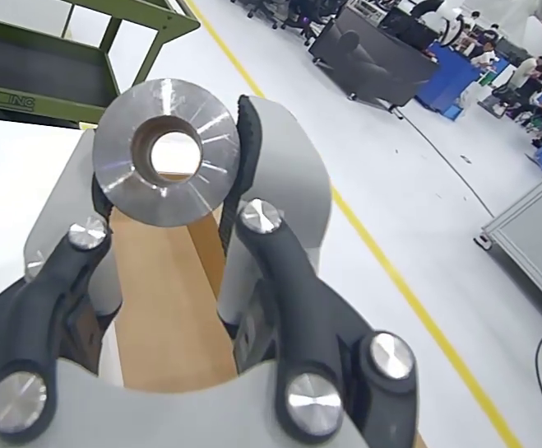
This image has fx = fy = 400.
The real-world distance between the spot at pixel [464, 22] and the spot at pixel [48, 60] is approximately 4013 mm.
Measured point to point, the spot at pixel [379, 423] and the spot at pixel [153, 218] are 64 mm apart.
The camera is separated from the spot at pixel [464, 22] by 3789 mm.
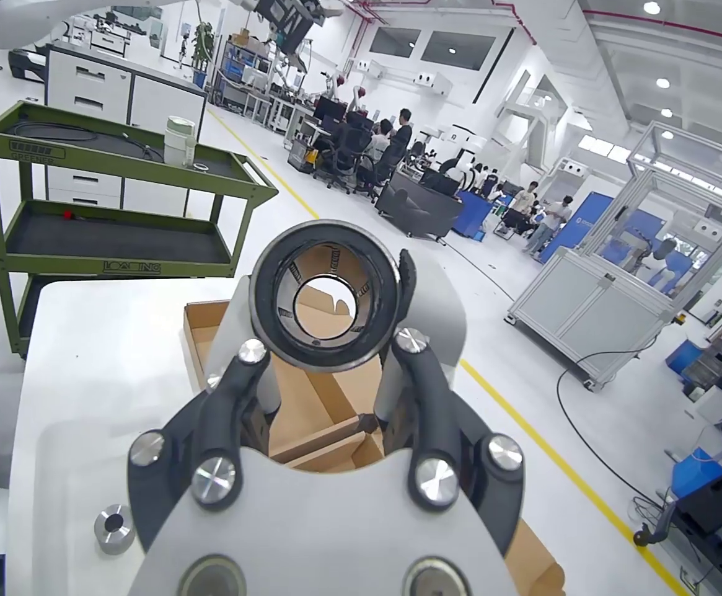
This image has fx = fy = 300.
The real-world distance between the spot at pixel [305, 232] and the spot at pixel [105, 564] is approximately 459 mm.
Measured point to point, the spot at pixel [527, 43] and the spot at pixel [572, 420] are 6368 mm apart.
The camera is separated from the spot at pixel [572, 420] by 2082 mm.
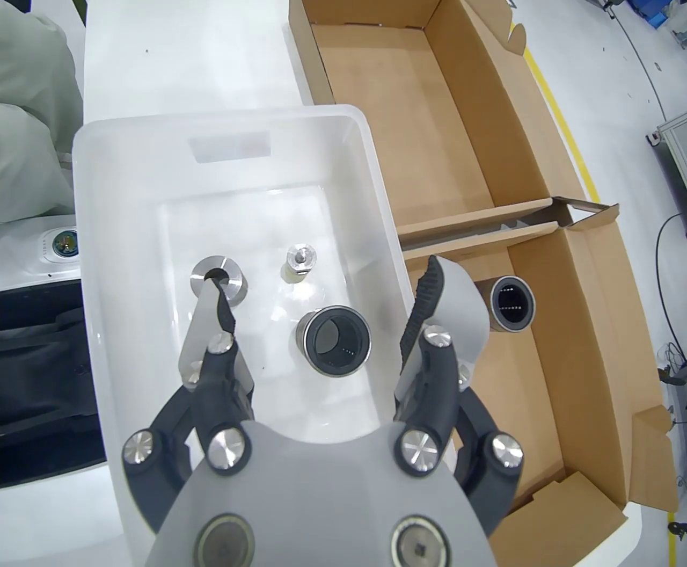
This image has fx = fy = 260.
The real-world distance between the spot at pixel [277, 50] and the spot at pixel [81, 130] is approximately 260 mm.
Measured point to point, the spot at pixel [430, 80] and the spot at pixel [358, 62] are 106 mm apart.
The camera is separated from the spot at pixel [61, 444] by 420 mm.
